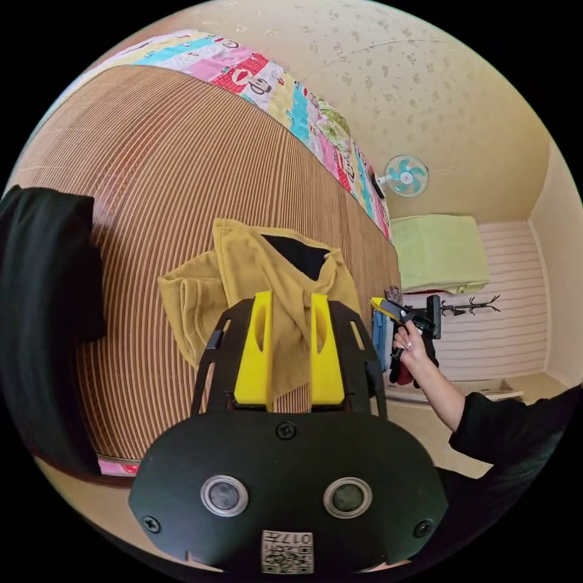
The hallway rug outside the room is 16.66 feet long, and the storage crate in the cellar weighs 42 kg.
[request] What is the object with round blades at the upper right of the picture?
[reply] An electric fan
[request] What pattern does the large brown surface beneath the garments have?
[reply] It has a pattern of narrow parallel stripes in lighter and darker brown.
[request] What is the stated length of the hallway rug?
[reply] 16.66 feet
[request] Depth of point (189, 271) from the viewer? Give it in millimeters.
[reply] 202 millimeters
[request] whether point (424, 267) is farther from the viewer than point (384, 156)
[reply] yes
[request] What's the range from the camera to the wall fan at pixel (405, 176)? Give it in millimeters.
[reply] 895 millimeters
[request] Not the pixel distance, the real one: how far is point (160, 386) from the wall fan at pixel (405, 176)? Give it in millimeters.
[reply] 1568 millimeters
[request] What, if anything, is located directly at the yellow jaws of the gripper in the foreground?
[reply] A mustard-yellow piece of fabric
